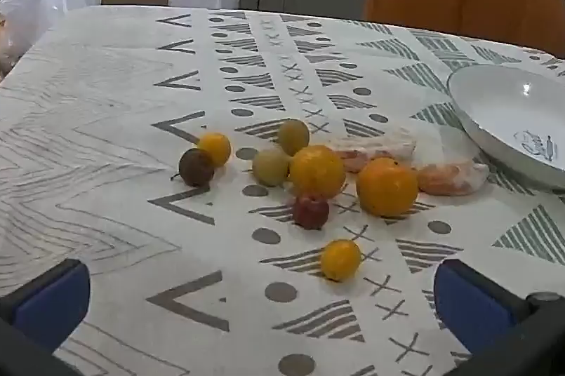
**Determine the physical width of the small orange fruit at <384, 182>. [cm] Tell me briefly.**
Best guess: 4 cm.

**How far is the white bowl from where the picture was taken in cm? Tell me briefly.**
That's 51 cm.

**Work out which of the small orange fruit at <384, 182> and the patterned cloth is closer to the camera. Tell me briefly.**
Looks like the patterned cloth.

